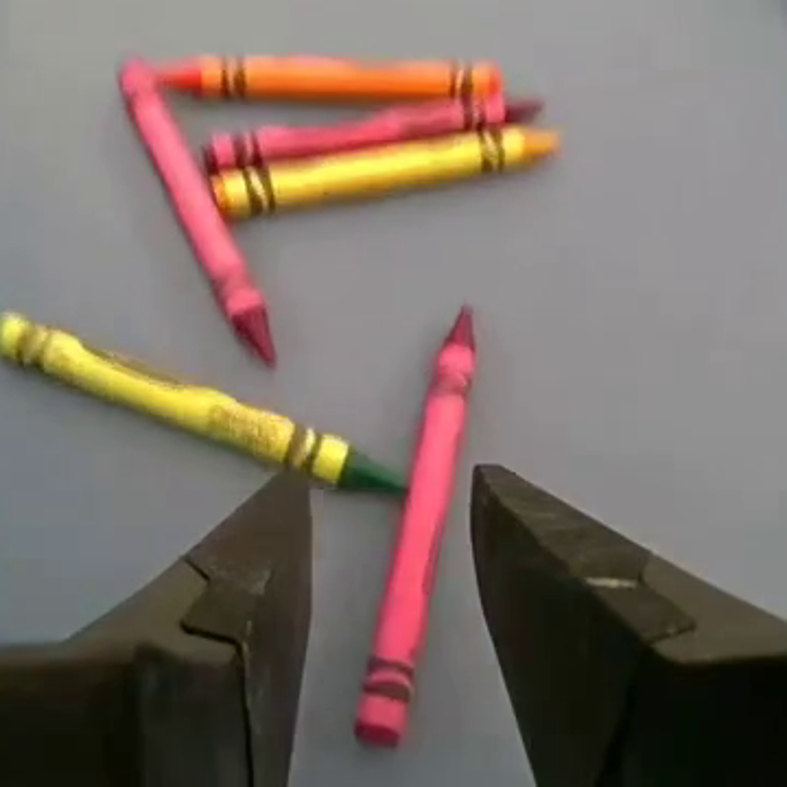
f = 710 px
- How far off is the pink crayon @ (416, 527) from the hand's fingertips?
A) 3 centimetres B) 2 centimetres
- A) 3 centimetres
